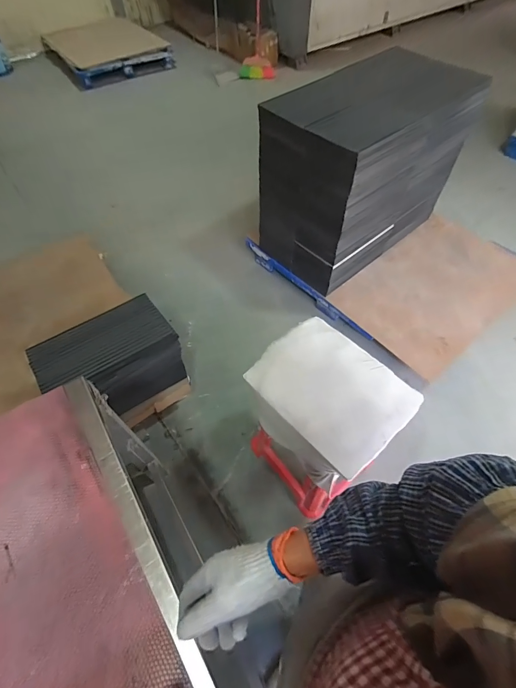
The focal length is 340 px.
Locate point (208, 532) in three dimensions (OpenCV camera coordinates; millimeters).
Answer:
(-187, 710, 1302)

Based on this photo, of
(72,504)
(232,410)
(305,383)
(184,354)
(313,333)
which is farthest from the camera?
(184,354)

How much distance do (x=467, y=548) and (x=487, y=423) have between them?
175.7 cm

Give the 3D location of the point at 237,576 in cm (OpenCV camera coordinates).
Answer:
(-2.3, 26.0, 38.6)

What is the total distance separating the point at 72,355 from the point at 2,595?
75.5 centimetres

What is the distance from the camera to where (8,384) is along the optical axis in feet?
4.86

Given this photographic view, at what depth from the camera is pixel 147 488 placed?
4.465ft

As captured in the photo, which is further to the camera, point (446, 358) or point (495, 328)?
point (495, 328)

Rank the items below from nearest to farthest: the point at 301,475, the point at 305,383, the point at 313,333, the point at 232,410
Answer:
the point at 305,383
the point at 313,333
the point at 301,475
the point at 232,410

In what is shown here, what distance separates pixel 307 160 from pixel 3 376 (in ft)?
4.99

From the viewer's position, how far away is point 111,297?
1.62 meters

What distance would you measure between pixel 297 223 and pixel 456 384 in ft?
3.53

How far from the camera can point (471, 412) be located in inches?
64.90

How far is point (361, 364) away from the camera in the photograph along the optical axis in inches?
38.22

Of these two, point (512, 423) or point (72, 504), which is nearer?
point (72, 504)

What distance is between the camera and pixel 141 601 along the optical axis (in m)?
0.54

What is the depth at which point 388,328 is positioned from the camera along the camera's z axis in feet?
5.51

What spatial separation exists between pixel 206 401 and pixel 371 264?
1.04 meters

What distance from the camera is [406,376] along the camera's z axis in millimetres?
1652

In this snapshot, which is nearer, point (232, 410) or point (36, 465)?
point (36, 465)

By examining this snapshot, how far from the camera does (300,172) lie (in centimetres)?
133.6

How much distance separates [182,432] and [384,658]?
4.430 feet

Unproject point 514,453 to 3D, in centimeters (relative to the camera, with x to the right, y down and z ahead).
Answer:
(119.5, 51.2, 160.7)
